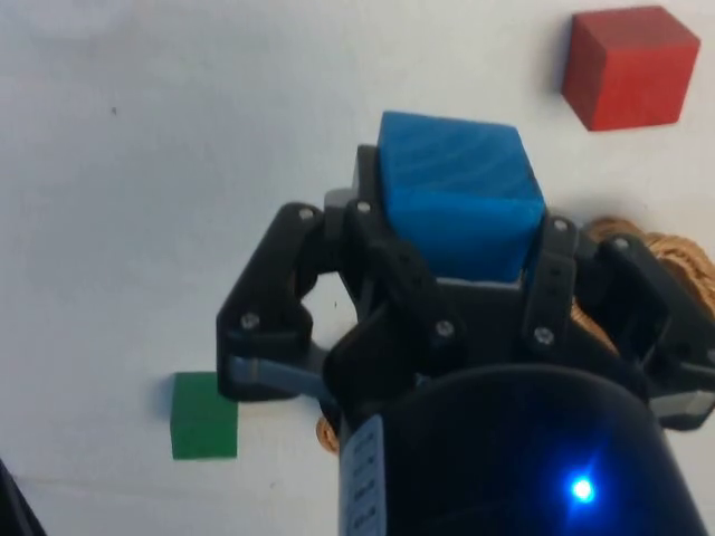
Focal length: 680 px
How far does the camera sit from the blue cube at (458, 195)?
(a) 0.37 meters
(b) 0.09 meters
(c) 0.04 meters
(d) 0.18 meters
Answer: (d) 0.18 meters
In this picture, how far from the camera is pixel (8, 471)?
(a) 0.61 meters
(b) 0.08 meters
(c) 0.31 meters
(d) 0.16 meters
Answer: (a) 0.61 meters
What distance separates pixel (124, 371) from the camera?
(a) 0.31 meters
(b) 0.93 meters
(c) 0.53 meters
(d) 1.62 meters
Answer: (c) 0.53 meters
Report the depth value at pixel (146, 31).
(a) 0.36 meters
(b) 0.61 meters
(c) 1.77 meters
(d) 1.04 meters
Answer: (a) 0.36 meters
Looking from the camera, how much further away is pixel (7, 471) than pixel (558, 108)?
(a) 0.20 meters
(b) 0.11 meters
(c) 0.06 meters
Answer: (a) 0.20 meters
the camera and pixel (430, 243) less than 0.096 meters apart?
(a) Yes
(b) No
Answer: (b) No
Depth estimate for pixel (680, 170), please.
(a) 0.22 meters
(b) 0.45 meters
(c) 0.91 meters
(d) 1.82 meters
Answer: (b) 0.45 meters
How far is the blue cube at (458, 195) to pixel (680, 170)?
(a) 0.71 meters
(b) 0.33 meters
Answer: (b) 0.33 meters
